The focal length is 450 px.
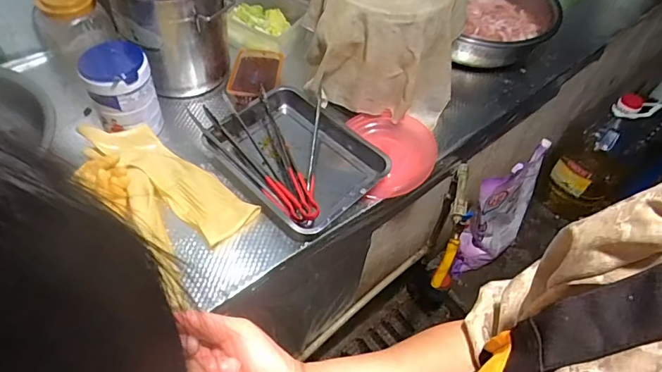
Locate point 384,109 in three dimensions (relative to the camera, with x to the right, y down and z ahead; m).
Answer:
(0.118, -0.169, 0.997)

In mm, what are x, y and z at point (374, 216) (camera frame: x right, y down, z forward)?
(92, 65, 957)

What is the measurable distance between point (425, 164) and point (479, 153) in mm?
237

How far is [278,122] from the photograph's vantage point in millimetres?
1033

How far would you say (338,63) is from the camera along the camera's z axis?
94.4 cm

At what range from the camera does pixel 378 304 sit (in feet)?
4.90

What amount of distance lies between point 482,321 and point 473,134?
70.4 centimetres

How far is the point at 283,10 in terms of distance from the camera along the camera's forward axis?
124.1 cm

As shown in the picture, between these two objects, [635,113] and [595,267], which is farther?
[635,113]

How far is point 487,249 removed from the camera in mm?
1454

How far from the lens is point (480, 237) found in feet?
4.59

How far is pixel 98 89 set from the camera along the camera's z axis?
2.791ft

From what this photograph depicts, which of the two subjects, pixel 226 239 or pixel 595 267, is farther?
pixel 226 239

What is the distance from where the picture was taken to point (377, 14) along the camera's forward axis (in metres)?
0.83

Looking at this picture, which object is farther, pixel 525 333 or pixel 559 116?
pixel 559 116

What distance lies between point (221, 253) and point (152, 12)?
1.631ft

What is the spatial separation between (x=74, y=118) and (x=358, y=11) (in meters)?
0.72

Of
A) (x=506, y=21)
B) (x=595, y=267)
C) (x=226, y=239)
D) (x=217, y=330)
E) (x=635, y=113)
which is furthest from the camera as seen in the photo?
(x=635, y=113)

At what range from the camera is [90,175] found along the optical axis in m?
0.84

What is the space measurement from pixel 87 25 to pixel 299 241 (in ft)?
2.22

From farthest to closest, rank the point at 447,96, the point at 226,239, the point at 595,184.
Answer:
the point at 595,184 > the point at 447,96 > the point at 226,239

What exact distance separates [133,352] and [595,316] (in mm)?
759

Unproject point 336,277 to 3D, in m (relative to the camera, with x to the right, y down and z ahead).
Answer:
(0.012, 0.217, 1.065)
